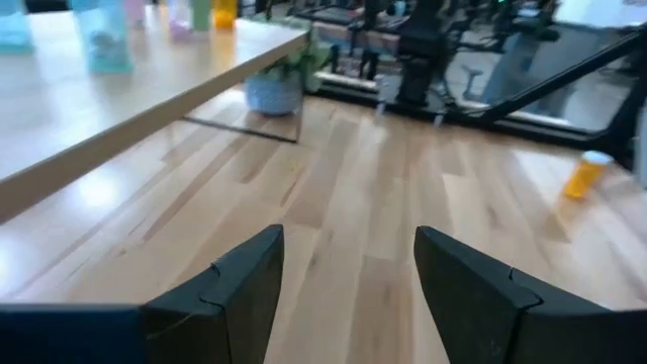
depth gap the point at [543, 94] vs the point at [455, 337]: 19 in
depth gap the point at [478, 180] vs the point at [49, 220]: 7 in
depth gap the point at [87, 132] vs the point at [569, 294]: 2 in
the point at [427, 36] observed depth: 22 in
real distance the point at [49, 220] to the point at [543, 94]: 28 in
